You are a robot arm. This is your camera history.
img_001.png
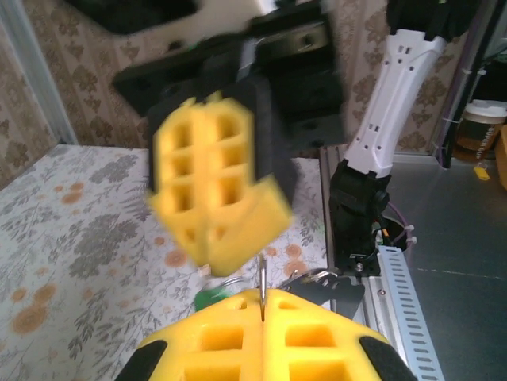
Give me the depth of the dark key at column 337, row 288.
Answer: ~0.474m
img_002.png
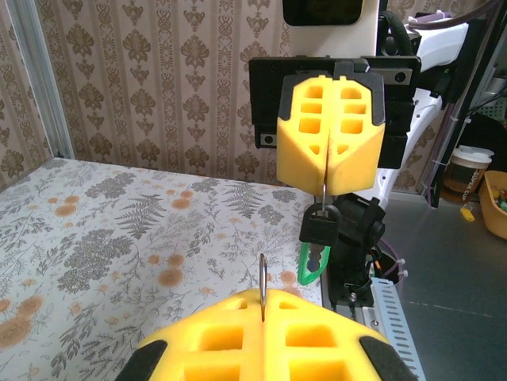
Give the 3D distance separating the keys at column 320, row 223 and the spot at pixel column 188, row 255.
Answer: ~0.464m
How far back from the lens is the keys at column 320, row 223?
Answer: ~0.143m
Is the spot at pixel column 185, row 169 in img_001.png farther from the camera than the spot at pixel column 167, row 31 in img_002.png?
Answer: no
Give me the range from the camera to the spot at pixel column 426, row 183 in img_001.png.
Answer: ~0.689m
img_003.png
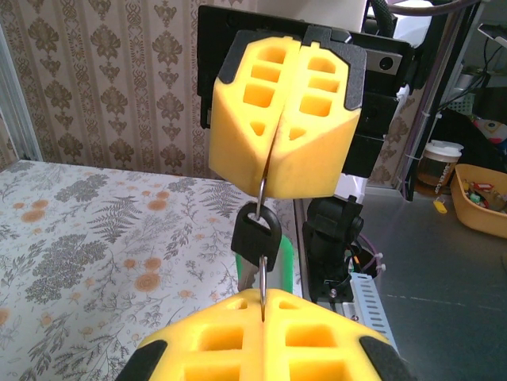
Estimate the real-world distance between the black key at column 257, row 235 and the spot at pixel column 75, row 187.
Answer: ~0.743m
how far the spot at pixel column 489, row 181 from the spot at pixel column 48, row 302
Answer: ~1.036m
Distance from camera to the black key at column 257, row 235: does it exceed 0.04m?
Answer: yes
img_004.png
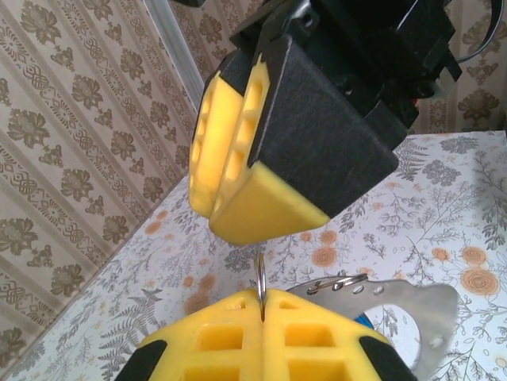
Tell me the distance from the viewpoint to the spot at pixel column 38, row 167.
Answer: ~0.579m
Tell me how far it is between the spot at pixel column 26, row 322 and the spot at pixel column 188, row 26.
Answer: ~0.743m
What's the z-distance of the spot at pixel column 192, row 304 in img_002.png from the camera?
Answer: ~0.481m
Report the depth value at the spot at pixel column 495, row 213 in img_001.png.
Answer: ~0.605m
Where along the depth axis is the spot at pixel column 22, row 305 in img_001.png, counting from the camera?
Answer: ~0.461m
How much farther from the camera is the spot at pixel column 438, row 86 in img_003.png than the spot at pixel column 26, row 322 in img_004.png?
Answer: 0.108m
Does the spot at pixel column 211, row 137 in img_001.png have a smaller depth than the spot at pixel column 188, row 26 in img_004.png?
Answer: yes
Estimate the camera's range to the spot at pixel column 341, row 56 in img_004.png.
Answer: ~0.103m
